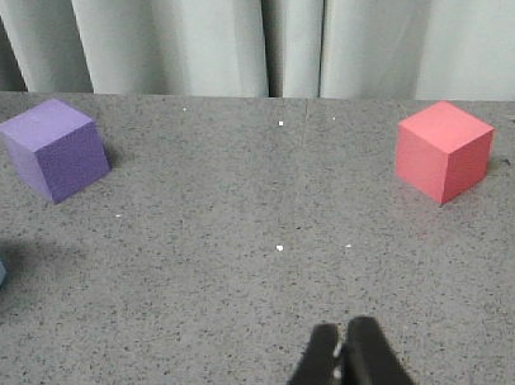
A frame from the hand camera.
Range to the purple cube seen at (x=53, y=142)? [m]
0.537 m
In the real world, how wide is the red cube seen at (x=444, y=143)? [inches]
3.8 in
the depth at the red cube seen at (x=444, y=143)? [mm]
541 mm
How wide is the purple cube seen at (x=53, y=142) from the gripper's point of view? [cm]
7.9 cm
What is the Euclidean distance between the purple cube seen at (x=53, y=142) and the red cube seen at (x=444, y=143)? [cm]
33.5 cm
